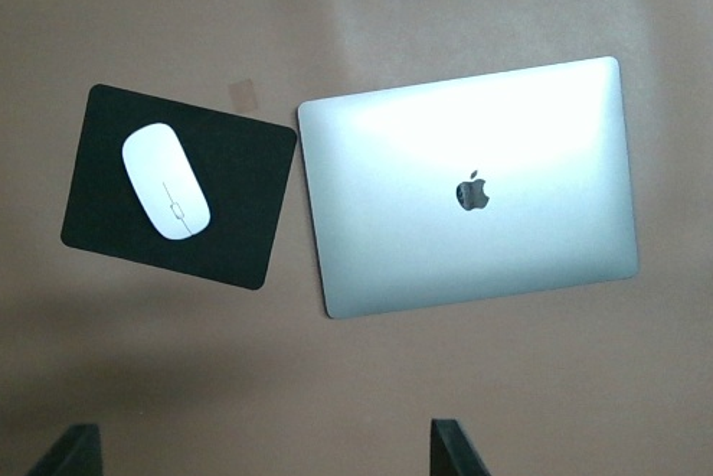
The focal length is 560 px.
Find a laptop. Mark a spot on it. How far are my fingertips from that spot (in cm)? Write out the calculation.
Where the fingertips would meet: at (269, 433), depth ≈ 16.4 cm
Laptop: at (458, 191), depth ≈ 52.9 cm
Forward = object depth - fingertip depth = 52.9 - 16.4 = 36.5 cm
Right of the fingertips ≈ 15.7 cm
Down from the fingertips ≈ -9.2 cm
Straight-line distance = √(forward² + right² + down²) = √(36.5² + 15.7² + (-9.2)²) = 40.8 cm
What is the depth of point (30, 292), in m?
0.556
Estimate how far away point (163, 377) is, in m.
0.559
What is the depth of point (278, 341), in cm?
55.3
